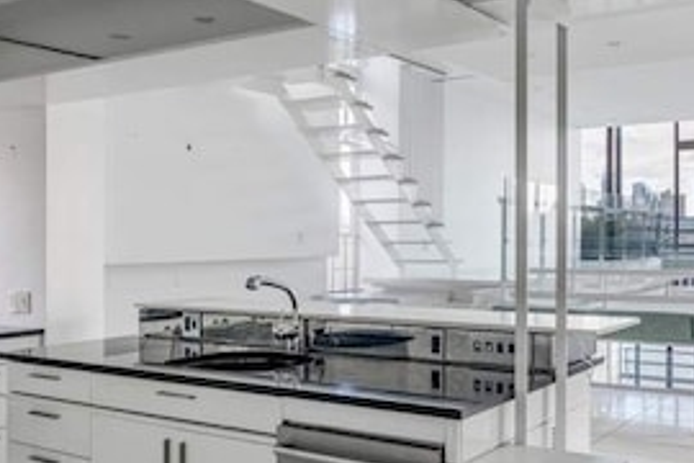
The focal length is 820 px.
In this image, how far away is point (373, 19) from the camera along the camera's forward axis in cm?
326

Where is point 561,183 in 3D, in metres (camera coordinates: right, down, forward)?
(0.78, -0.17, 2.90)

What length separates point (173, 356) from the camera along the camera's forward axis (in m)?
3.45

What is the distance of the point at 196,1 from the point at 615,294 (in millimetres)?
4201

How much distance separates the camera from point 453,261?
26.0 ft

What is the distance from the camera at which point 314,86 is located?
6.90 meters

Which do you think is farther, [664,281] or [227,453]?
[664,281]

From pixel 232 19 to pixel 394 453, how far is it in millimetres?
2138

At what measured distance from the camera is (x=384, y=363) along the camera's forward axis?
3.12m

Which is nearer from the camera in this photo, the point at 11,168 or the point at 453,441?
the point at 453,441

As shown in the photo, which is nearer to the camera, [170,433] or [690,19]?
[170,433]

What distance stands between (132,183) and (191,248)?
743mm

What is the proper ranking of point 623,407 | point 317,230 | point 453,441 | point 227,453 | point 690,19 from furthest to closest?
point 317,230
point 623,407
point 690,19
point 227,453
point 453,441

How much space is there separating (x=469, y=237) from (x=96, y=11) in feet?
17.6

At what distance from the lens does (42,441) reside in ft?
11.0

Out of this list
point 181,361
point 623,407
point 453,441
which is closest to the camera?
point 453,441

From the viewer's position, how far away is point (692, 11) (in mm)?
4188

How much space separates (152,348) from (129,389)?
589mm

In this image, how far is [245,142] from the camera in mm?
7053

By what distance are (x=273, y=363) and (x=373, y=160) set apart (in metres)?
4.83

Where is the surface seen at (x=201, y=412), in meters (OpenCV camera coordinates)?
(-0.49, 0.62, 2.85)

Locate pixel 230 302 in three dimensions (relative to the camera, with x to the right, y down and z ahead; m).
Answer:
(-0.55, 0.34, 3.99)

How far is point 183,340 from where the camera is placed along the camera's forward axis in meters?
3.76
